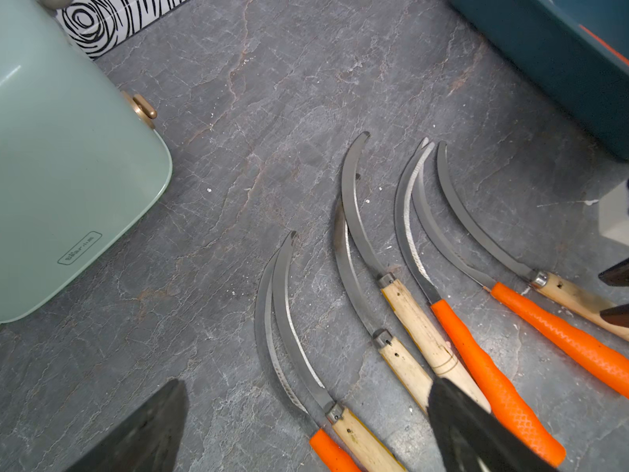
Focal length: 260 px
Which is the more distant of the spot at x=223, y=427 and the spot at x=528, y=141? the spot at x=528, y=141
How far away from the viewer does the spot at x=6, y=430 sit, in metres? 0.235 m
which is nearer, the spot at x=243, y=255 or the spot at x=186, y=26 the spot at x=243, y=255
camera-to-spot at x=292, y=85 minus camera-to-spot at x=526, y=337, in metres? 0.065 m
